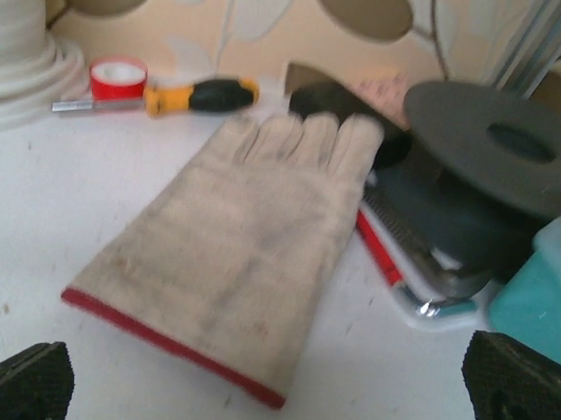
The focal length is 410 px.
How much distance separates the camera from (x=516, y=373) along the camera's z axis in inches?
3.16

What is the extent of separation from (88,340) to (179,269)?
6.2cm

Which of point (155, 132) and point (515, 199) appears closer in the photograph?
point (515, 199)

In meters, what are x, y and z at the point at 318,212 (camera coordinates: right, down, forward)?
(0.025, 0.002, 0.281)

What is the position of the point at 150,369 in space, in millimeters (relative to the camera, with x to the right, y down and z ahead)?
(-66, 81, 202)

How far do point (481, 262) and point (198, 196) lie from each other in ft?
0.704

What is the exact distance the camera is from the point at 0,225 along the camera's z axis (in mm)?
243

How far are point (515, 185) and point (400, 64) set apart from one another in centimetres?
23.3

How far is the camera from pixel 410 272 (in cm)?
29.6

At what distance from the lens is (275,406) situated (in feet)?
0.647

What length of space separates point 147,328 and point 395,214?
0.206m

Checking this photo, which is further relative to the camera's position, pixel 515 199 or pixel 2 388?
pixel 515 199

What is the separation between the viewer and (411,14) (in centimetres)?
43.6

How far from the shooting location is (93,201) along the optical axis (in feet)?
0.907

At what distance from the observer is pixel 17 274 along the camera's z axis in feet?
0.729

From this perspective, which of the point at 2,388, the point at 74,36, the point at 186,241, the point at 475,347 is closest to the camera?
the point at 2,388

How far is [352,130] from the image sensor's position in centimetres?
34.2

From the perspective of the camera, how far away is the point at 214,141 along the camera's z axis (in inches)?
13.22

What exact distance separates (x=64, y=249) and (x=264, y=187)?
14.1 cm

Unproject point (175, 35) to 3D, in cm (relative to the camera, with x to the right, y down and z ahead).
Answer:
(-11.0, -18.3, 42.5)

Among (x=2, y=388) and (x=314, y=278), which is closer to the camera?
(x=2, y=388)

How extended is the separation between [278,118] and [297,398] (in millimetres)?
235

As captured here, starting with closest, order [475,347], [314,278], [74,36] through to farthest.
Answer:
[475,347], [314,278], [74,36]
